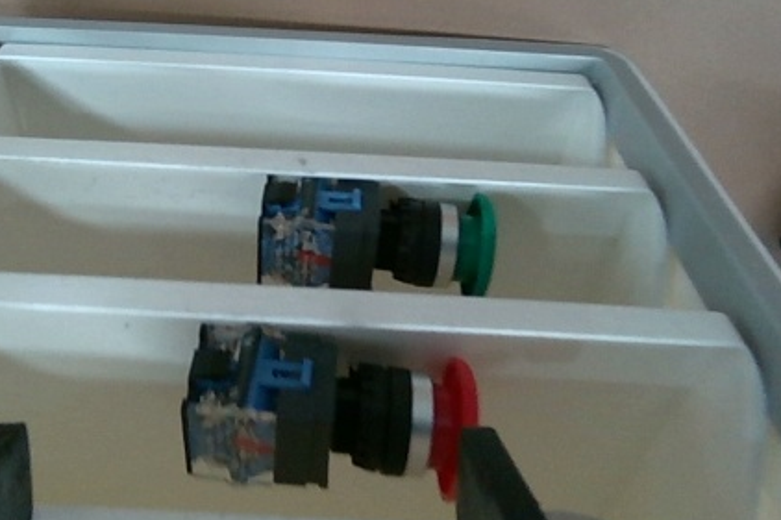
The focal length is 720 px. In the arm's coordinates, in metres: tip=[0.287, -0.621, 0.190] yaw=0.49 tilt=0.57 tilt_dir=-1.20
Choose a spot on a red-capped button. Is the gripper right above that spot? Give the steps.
Red-capped button: pixel (332, 409)
Spot straight below the gripper: (259, 358)
Error right in the image: about 0.019 m
Error up in the image: about -0.010 m
Image right, in the arm's axes = (cos(yaw), sin(yaw)) = (cos(0.49), sin(0.49)) = (0.882, 0.471)
Image up, in the arm's axes = (-sin(yaw), cos(yaw)) = (-0.471, 0.882)
Move = error right * image right + error up * image up = 0.019 * (0.882, 0.471) + (-0.010) * (-0.471, 0.882) = (0.021, 0.000) m
Goal = tip + move = (0.287, -0.621) + (0.021, 0.000) = (0.308, -0.621) m
Distance to move = sqrt(0.021^2 + 0.000^2) = 0.021 m
Lined up (within 0.02 m)? 0.021 >= 0.02, so no
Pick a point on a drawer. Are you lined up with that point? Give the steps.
Drawer: pixel (285, 298)
Spot straight below the gripper: (259, 358)
Error right in the image: about 0.006 m
Error up in the image: about 0.007 m
Image right, in the arm's axes = (cos(yaw), sin(yaw)) = (cos(0.49), sin(0.49)) = (0.882, 0.471)
Image up, in the arm's axes = (-sin(yaw), cos(yaw)) = (-0.471, 0.882)
Move = error right * image right + error up * image up = 0.006 * (0.882, 0.471) + 0.007 * (-0.471, 0.882) = (0.002, 0.009) m
Goal = tip + move = (0.287, -0.621) + (0.002, 0.009) = (0.289, -0.612) m
Distance to move = sqrt(0.002^2 + 0.009^2) = 0.009 m
Lined up (within 0.02 m)? 0.009 < 0.02, so yes
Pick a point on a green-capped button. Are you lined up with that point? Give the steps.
Green-capped button: pixel (378, 241)
Spot straight below the gripper: (259, 358)
Error right in the image: about 0.033 m
Error up in the image: about -0.008 m, after correcting for the viewing angle (in raw pixels, the point is above the landing spot)
Image right, in the arm's axes = (cos(yaw), sin(yaw)) = (cos(0.49), sin(0.49)) = (0.882, 0.471)
Image up, in the arm's axes = (-sin(yaw), cos(yaw)) = (-0.471, 0.882)
Move = error right * image right + error up * image up = 0.033 * (0.882, 0.471) + (-0.008) * (-0.471, 0.882) = (0.033, 0.008) m
Goal = tip + move = (0.287, -0.621) + (0.033, 0.008) = (0.320, -0.613) m
Distance to move = sqrt(0.033^2 + 0.008^2) = 0.034 m
Lined up (within 0.02 m)? 0.034 >= 0.02, so no
